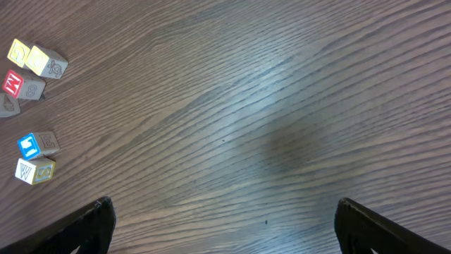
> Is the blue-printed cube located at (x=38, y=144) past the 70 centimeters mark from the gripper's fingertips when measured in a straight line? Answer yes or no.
No.
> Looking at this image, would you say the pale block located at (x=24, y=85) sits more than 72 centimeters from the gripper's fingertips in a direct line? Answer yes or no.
No.
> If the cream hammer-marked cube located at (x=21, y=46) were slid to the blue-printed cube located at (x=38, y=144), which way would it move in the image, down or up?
down
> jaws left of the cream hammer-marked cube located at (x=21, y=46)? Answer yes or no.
No.
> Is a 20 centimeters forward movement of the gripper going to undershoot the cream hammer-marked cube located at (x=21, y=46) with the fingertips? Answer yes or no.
Yes.
